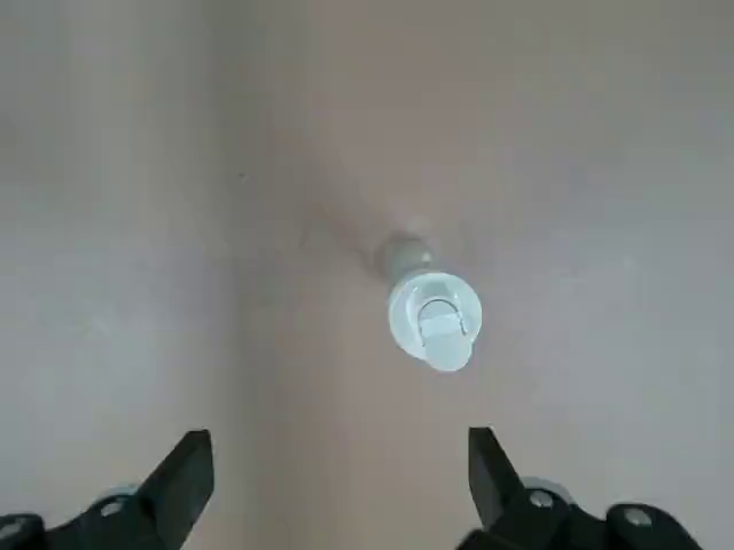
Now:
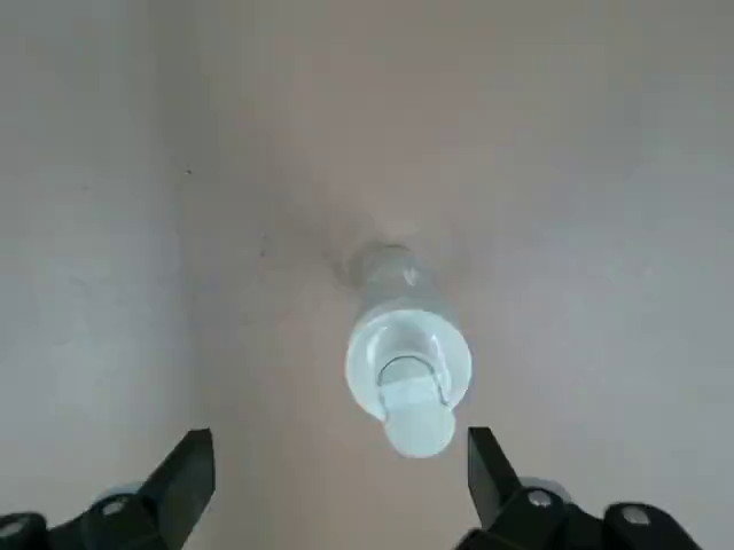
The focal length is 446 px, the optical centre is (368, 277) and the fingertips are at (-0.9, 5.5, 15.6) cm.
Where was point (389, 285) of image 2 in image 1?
[413, 265]
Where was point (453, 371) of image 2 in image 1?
[469, 316]
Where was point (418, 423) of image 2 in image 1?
[446, 348]
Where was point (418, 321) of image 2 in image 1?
[442, 281]
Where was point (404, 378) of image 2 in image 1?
[436, 315]
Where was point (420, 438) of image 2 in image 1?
[448, 357]
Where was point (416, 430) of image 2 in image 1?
[445, 352]
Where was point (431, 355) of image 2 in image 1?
[455, 302]
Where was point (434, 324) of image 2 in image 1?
[455, 283]
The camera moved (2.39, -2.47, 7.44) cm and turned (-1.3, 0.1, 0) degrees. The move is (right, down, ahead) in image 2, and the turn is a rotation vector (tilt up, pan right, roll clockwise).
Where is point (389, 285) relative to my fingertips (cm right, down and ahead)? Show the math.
Match in image 1: (413, 265)
Lens distortion: small
Without the rotation = (413, 265) rotated by (1.3, -0.1, 0) degrees = (412, 255)
Disparity in y = 255 - 285 = -30 px
Pixels from centre = 255 - 277 = -22 px
Depth = (focal length × move down - pixels from centre × move ahead) / disparity = (446 × (-2.47) - (-22) × 7.44) / (-30) = (-1101.62 - (-163.68)) / (-30) = -937.94 / (-30) = 31.3 cm
Right of the camera = (x - centre x) × depth / focal length = (389 - 368) × 31.3 / 446 = 1.5 cm
Down from the camera = (y - centre y) × depth / focal length = (285 - 277) × 31.3 / 446 = 0.6 cm
From the fingertips = (right, down, depth) - fingertips = (1.5, 0.6, 31.3) - (-0.9, 5.5, 15.6) = (2.4, -4.9, 15.7) cm
Would the fingertips close on that exact spot? no
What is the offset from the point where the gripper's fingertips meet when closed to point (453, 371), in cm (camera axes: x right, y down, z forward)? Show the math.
Match in image 1: (469, 316)
Lens distortion: small
Without the rotation = (469, 316) rotated by (1.3, -0.1, 0) degrees = (468, 306)
Disparity in y = 306 - 371 = -65 px
Pixels from centre = 306 - 277 = 29 px
Depth = (focal length × move down - pixels from centre × move ahead) / disparity = (446 × (-2.47) - 29 × 7.44) / (-65) = (-1101.62 - 215.76) / (-65) = -1317.38 / (-65) = 20.3 cm
Right of the camera = (x - centre x) × depth / focal length = (453 - 368) × 20.3 / 446 = 3.9 cm
Down from the camera = (y - centre y) × depth / focal length = (371 - 277) × 20.3 / 446 = 4.3 cm
From the fingertips = (right, down, depth) - fingertips = (3.9, 4.3, 20.3) - (-0.9, 5.5, 15.6) = (4.8, -1.2, 4.7) cm
Would the fingertips close on that exact spot? no
